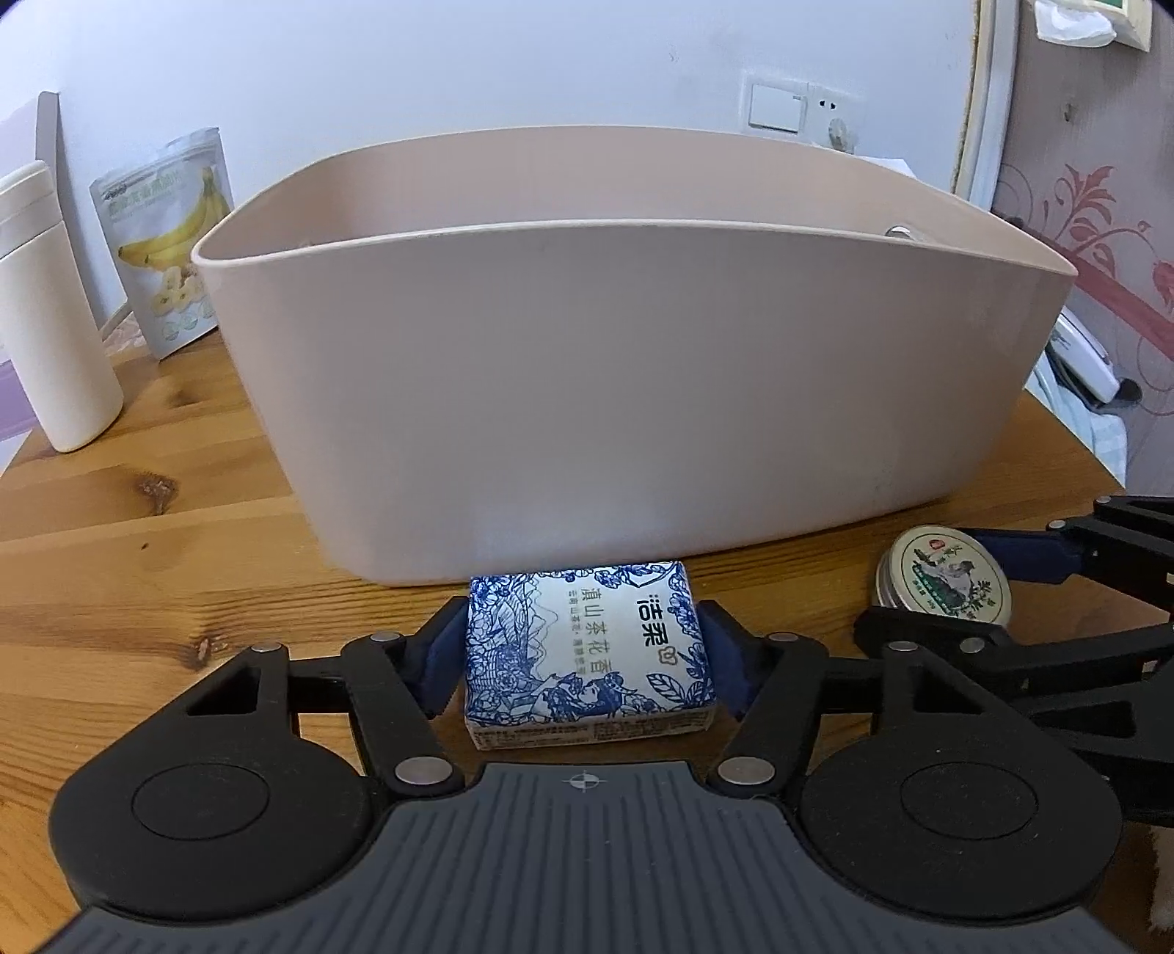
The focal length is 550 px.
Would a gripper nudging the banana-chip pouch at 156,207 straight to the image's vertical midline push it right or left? right
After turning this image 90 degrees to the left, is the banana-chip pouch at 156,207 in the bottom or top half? bottom
